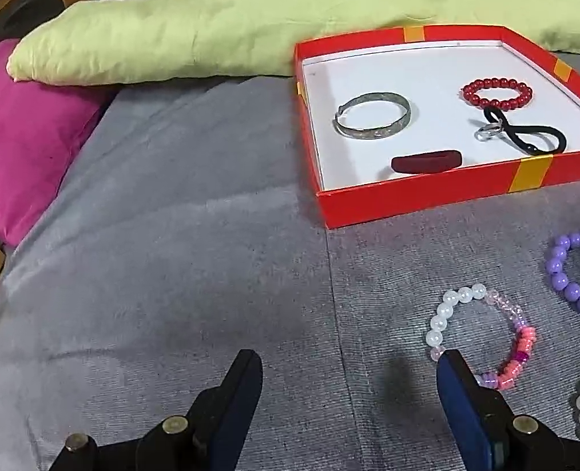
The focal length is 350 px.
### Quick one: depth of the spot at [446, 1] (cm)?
roughly 35.7 cm

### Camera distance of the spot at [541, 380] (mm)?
roughly 116 mm

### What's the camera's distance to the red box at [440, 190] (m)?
roughly 0.188 m

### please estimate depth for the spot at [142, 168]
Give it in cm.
roughly 31.2 cm

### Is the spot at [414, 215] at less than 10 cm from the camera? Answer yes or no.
no

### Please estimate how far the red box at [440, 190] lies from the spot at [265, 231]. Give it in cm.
roughly 10.9 cm

